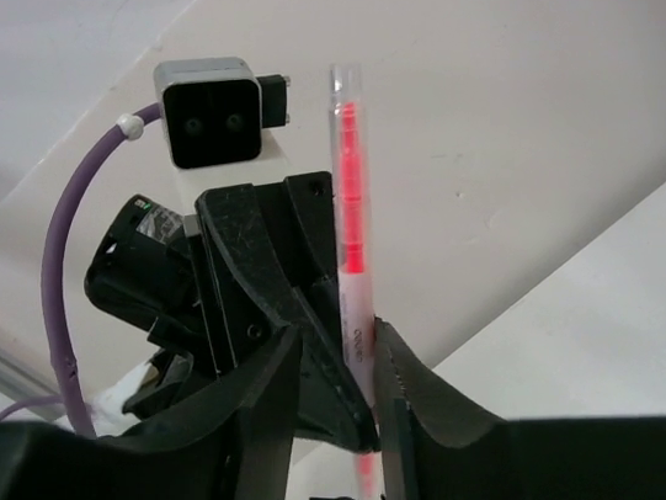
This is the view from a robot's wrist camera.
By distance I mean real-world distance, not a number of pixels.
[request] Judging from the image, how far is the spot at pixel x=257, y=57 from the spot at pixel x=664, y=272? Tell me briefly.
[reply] About 52.5 cm.
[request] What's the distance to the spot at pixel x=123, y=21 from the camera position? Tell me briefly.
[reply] 59.5 cm from the camera.
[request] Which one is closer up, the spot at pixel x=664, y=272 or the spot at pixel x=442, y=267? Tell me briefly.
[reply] The spot at pixel x=664, y=272, by the look of it.
